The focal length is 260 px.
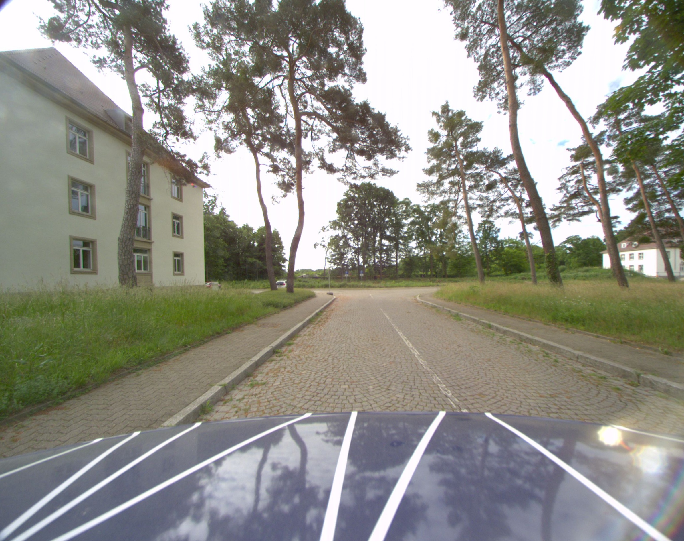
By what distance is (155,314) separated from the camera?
660 cm

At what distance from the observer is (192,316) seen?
7.86m

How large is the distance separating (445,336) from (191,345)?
6.52 meters

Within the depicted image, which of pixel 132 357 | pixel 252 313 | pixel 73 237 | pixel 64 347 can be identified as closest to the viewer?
pixel 64 347

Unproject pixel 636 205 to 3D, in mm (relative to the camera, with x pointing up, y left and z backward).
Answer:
(9292, -42108, -35351)

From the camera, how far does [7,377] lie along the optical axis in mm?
3057

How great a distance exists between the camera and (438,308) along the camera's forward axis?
1340 centimetres

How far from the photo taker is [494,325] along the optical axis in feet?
27.1

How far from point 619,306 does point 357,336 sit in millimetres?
9003

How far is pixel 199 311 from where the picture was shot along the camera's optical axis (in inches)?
293

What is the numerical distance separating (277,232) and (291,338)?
226 feet

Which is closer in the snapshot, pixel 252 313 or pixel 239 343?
pixel 239 343

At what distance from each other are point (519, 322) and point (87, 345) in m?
10.9

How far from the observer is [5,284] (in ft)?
43.7

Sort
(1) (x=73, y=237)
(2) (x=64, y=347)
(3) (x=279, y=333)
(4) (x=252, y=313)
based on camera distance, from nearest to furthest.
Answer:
(2) (x=64, y=347), (3) (x=279, y=333), (4) (x=252, y=313), (1) (x=73, y=237)

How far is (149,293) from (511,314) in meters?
11.5

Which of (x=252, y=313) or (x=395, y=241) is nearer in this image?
(x=252, y=313)

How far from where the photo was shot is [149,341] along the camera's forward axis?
5390 millimetres

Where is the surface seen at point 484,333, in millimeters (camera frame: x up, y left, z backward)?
(-1998, -4549, -7936)

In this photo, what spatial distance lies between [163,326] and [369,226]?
2588 inches

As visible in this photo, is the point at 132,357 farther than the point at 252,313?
No

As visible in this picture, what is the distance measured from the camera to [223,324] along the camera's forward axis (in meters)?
7.94

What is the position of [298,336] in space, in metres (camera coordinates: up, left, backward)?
(-2.00, 1.29, -7.90)
